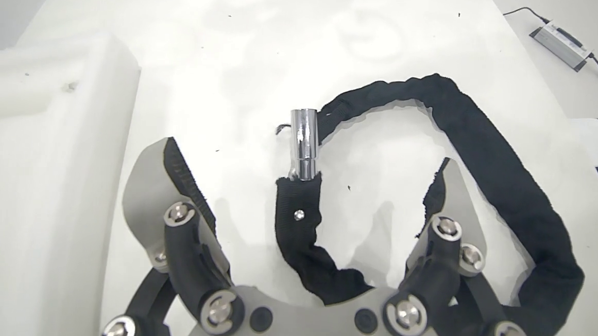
To pick up the chrome cylinder, how wide is it across? Roughly is fine.

My estimate is 19 millimeters.

How big is the chrome cylinder along its longest side? Roughly is fine.

Estimated 49 millimeters.

Tell me the distance from the viewpoint to the chrome cylinder. Roughly is fine.

Its depth is about 171 millimeters.

